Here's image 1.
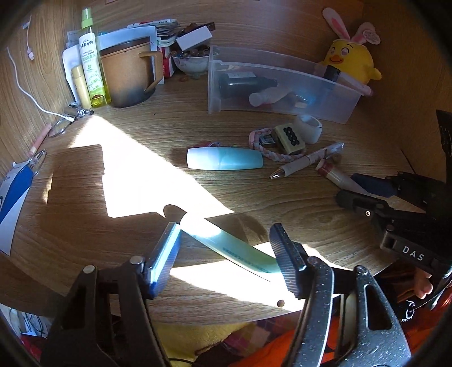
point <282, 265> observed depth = 3.3 in
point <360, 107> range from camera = 13.5 in
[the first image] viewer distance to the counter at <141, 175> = 6.2 in
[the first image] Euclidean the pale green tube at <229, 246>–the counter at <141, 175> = 4.3 in
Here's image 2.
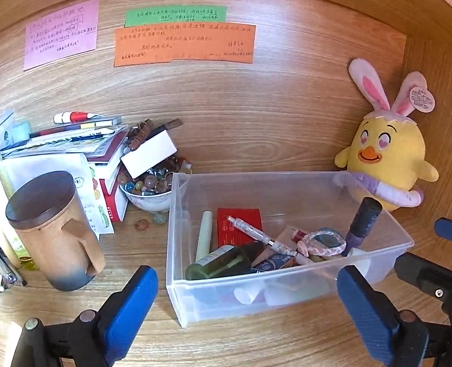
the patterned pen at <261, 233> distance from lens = 10.2 in
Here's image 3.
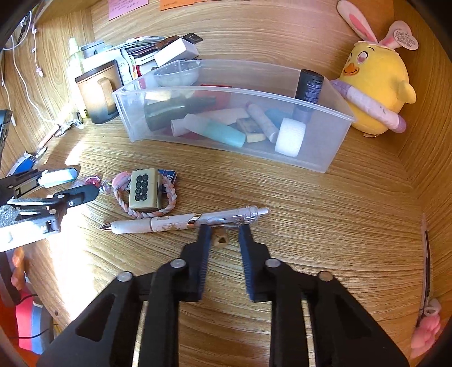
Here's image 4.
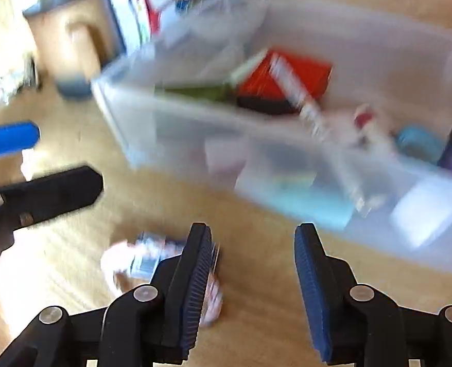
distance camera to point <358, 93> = 9.9 in
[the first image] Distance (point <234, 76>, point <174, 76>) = 8.6 in
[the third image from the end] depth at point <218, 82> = 13.0 in
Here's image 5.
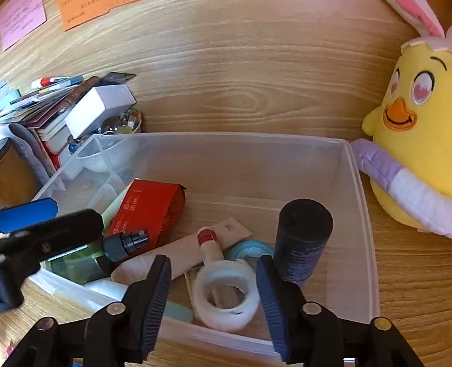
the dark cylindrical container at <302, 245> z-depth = 4.0 in
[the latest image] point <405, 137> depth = 5.9 in
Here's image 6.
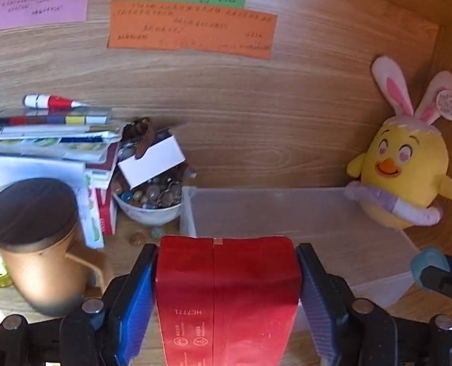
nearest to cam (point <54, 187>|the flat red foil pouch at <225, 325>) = The flat red foil pouch at <225, 325>
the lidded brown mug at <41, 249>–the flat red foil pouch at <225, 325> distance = 6.4 in
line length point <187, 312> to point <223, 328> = 0.6 in
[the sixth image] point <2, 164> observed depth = 8.1 in
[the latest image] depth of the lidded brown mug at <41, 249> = 7.2 in
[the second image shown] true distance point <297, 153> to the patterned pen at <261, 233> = 8.5 in
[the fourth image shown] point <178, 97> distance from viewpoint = 7.7 in
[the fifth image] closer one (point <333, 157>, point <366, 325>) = Point <366, 325>
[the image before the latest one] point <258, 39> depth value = 9.4 in
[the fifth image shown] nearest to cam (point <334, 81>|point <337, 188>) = Point <337, 188>
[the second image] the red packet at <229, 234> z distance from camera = 10.6 in
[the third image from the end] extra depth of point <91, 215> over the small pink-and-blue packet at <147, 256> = 1.5 in
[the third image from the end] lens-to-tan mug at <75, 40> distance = 8.9 in
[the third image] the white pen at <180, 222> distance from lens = 5.0 in
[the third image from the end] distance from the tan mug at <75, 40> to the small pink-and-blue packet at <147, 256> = 7.3 in
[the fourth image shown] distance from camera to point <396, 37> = 8.0 in
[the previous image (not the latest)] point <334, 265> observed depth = 6.9 in
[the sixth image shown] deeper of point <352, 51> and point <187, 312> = Point <352, 51>
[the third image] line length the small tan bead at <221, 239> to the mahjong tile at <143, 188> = 3.0 in
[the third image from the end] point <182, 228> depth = 7.8 in
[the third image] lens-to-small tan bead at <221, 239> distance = 4.9 in
